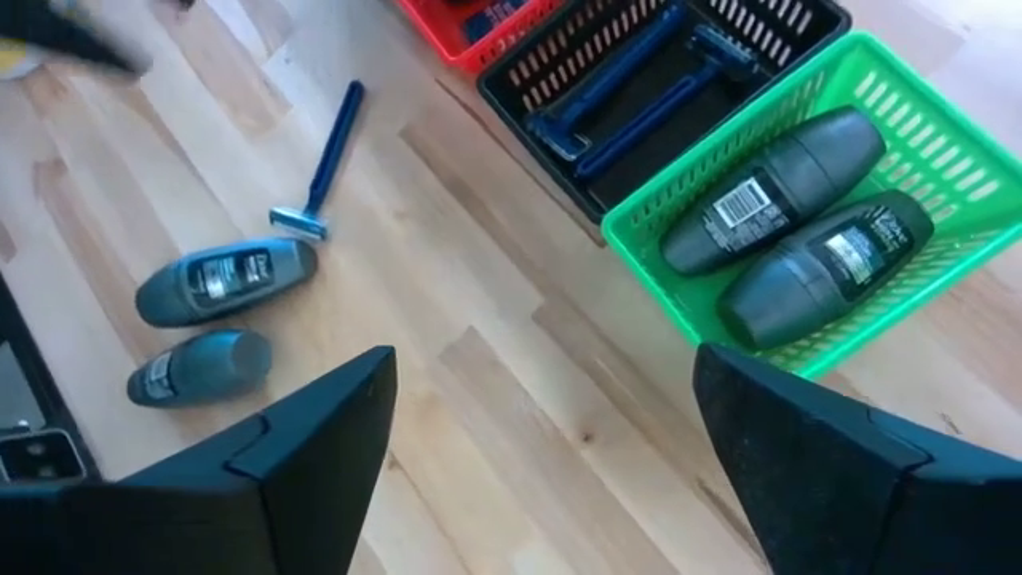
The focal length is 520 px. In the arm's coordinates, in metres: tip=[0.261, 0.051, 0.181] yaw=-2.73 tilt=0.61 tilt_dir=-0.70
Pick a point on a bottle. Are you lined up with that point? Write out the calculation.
Bottle: at (818, 160)
Going straight down, the gripper lands at: (631, 376)
Error right in the picture ≈ 0.093 m
Error up in the picture ≈ 0.099 m
Picture right, in the arm's axes = (cos(yaw), sin(yaw)) = (cos(-2.73), sin(-2.73)) = (-0.916, -0.400)
Picture up, in the arm's axes = (-sin(yaw), cos(yaw)) = (0.400, -0.916)
Move = error right × picture right + error up × picture up = 0.093 × (-0.916, -0.400) + 0.099 × (0.400, -0.916) = (-0.046, -0.128) m
Target = tip + move = (0.261, 0.051) + (-0.046, -0.128) = (0.215, -0.077) m
Length of the move = √((-0.046)² + (-0.128)²) = 0.136 m
Lined up (within 0.02 m)? 0.136 ≥ 0.02, so no
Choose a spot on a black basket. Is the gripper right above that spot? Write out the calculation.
Black basket: at (783, 29)
Going straight down, the gripper lands at: (631, 376)
Error right in the picture ≈ 0.089 m
Error up in the picture ≈ 0.181 m
Picture right, in the arm's axes = (cos(yaw), sin(yaw)) = (cos(-2.73), sin(-2.73)) = (-0.916, -0.400)
Picture up, in the arm's axes = (-sin(yaw), cos(yaw)) = (0.400, -0.916)
Move = error right × picture right + error up × picture up = 0.089 × (-0.916, -0.400) + 0.181 × (0.400, -0.916) = (-0.009, -0.201) m
Target = tip + move = (0.261, 0.051) + (-0.009, -0.201) = (0.252, -0.150) m
Length of the move = √((-0.009)² + (-0.201)²) = 0.201 m
Lined up (within 0.02 m)? 0.201 ≥ 0.02, so no
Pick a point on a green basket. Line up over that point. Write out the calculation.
Green basket: at (946, 165)
Going straight down, the gripper lands at: (631, 376)
Error right in the picture ≈ 0.148 m
Error up in the picture ≈ 0.095 m
Picture right, in the arm's axes = (cos(yaw), sin(yaw)) = (cos(-2.73), sin(-2.73)) = (-0.916, -0.400)
Picture up, in the arm's axes = (-sin(yaw), cos(yaw)) = (0.400, -0.916)
Move = error right × picture right + error up × picture up = 0.148 × (-0.916, -0.400) + 0.095 × (0.400, -0.916) = (-0.098, -0.146) m
Target = tip + move = (0.261, 0.051) + (-0.098, -0.146) = (0.163, -0.095) m
Length of the move = √((-0.098)² + (-0.146)²) = 0.176 m
Lined up to begin with (within 0.02 m)? 0.176 ≥ 0.02, so no
